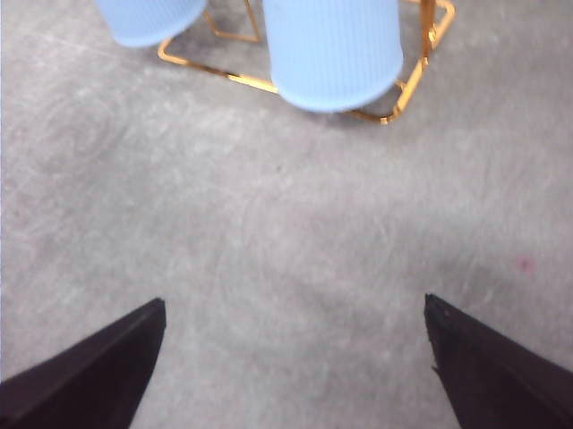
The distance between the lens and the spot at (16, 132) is 35.8 centimeters.
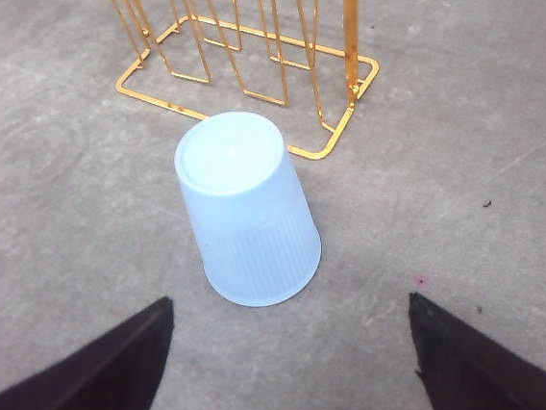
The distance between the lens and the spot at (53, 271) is 32.3 centimeters.
